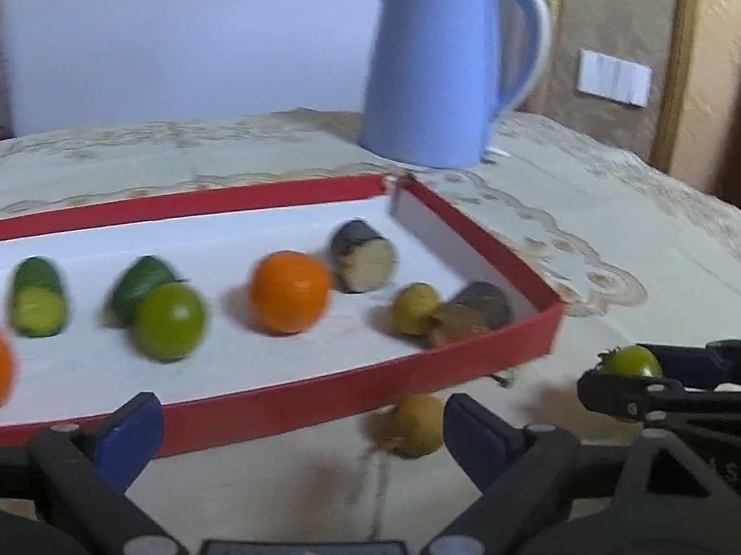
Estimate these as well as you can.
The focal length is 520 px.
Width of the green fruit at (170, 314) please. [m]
roughly 0.033 m

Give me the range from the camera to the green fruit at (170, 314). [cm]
roughly 23.4 cm

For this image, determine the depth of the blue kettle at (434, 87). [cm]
roughly 51.1 cm

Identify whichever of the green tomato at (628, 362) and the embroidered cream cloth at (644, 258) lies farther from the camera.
the embroidered cream cloth

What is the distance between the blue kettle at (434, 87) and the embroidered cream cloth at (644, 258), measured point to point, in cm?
roughly 27.3 cm

